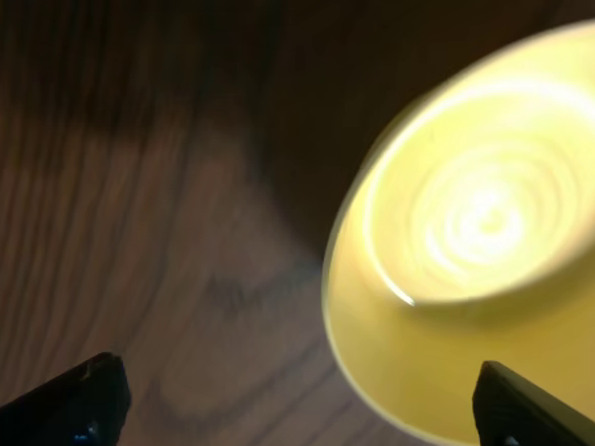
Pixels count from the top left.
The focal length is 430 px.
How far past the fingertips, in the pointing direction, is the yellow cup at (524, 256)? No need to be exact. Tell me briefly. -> The axial distance from the jaws to the yellow cup at (524, 256) is 6 centimeters.
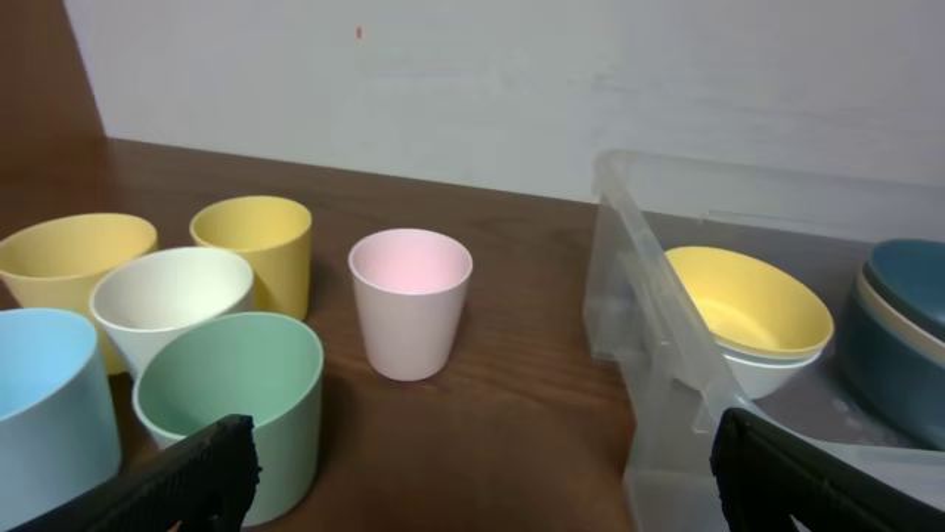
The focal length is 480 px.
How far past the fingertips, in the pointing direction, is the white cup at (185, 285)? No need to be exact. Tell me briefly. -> The axial distance from the jaws to the white cup at (185, 285) is 19 centimeters.
